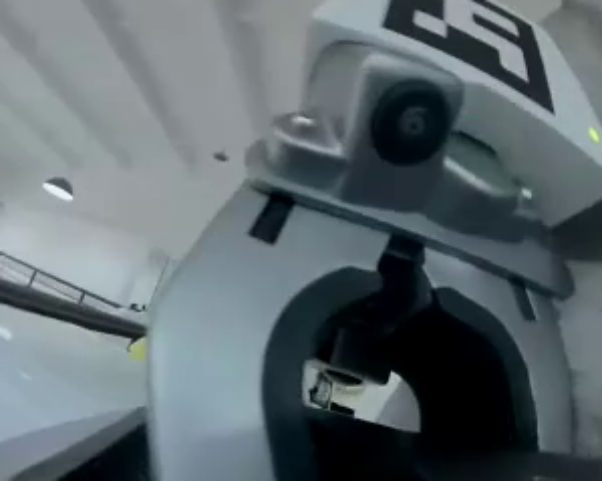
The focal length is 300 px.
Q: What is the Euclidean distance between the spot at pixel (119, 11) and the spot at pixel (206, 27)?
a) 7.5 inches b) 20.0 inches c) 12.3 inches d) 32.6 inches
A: d
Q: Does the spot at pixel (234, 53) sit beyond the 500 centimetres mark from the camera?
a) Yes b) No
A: b
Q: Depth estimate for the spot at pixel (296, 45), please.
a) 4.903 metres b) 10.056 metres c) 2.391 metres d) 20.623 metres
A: c
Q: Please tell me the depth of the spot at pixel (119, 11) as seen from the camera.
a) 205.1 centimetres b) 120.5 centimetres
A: a
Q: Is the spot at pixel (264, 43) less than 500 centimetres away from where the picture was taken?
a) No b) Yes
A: b
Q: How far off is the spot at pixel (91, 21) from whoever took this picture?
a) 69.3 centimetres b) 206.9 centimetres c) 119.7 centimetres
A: b
